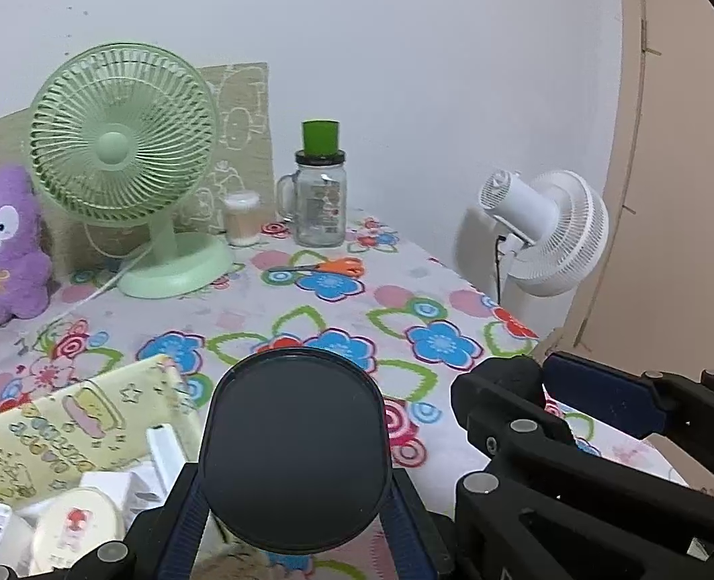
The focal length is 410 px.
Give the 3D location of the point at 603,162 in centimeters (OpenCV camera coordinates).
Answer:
(79.9, -44.2, 112.0)

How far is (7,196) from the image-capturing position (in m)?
0.412

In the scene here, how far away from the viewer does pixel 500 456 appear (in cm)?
8.5

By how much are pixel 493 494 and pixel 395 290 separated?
1.511 ft

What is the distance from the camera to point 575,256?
0.732 metres

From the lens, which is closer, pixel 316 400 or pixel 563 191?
pixel 316 400

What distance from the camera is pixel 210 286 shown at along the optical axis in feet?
1.699

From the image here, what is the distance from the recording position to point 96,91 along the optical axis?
0.322 meters

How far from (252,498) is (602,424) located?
37.9cm

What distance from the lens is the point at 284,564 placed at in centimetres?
22.1

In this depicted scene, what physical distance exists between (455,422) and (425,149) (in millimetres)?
619

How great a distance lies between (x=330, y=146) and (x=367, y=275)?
0.628 ft

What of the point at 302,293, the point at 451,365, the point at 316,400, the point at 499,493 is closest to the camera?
the point at 499,493

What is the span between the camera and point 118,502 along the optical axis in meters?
0.209

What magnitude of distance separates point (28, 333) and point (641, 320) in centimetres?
151.5

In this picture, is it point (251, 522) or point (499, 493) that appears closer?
point (499, 493)

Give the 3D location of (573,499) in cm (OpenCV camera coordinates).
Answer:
(4.6, 3.9, 6.7)

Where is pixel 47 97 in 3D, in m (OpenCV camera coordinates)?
(-0.299, -0.220, 0.305)

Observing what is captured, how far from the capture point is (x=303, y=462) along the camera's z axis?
4.22 inches

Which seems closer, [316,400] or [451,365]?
[316,400]

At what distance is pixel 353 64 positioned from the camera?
2.149 feet

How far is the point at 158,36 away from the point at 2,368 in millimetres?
508

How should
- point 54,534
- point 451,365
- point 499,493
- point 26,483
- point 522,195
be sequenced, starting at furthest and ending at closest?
point 522,195 > point 451,365 > point 26,483 > point 54,534 > point 499,493
